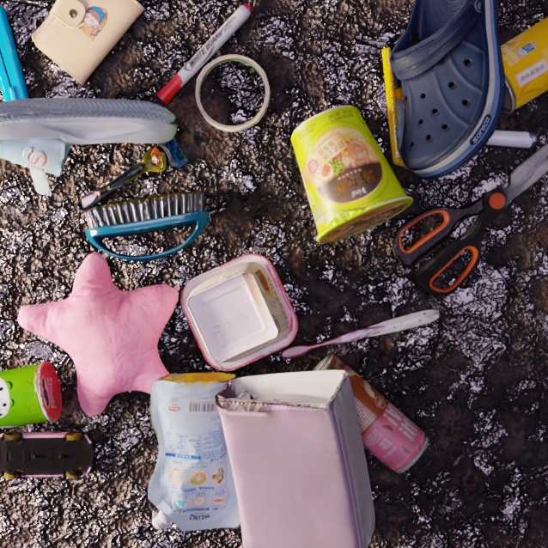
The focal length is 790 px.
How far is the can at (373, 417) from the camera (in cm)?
89.0
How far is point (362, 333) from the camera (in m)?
0.900
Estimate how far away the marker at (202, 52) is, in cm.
90.4
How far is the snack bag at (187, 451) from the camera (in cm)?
90.4
